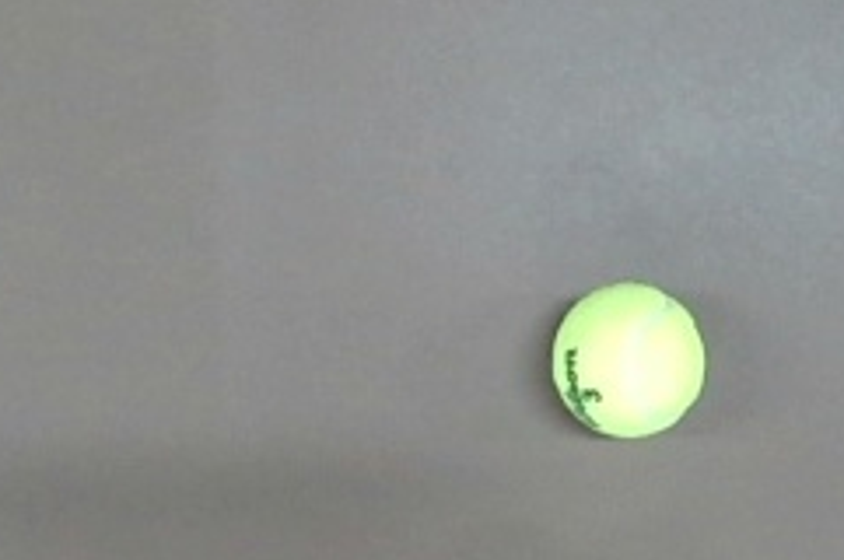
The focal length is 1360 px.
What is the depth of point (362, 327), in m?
0.63
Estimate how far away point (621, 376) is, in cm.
57.7
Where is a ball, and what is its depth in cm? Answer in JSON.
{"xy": [628, 344], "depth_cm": 57.6}
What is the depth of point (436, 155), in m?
0.62
